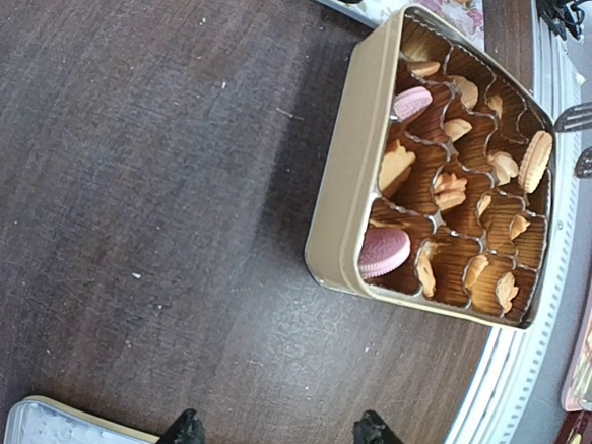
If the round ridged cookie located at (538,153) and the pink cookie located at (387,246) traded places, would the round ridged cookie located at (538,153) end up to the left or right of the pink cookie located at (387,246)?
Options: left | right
left

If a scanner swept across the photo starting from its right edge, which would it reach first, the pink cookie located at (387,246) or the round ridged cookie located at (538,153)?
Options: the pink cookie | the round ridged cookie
the round ridged cookie

